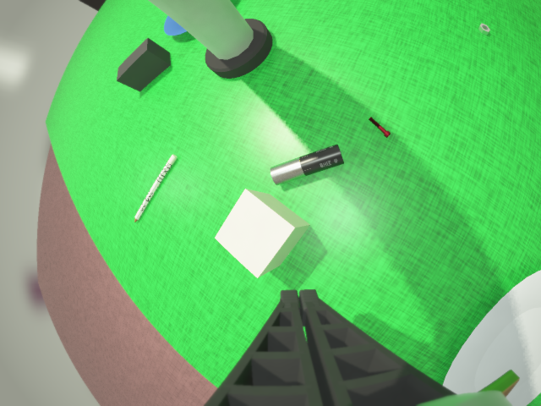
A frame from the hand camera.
What's the depth to the block located at [144, 65]? No need to be exact. -> Approx. 28 centimetres
What's the depth to the cube located at [260, 232]? No need to be exact. -> Approx. 17 centimetres
What's the depth to the bolt located at [379, 127]? No need to be exact. -> Approx. 18 centimetres
What's the depth to the battery located at [307, 165]? No need to be exact. -> Approx. 19 centimetres
What's the depth to the pencil located at [155, 186]? No need to be exact. -> Approx. 28 centimetres
What's the depth to the surface at [128, 222]? No need to be exact. -> Approx. 32 centimetres
What's the distance from my viewpoint to the surface at [277, 72]? No need to be exact. -> Approx. 23 centimetres
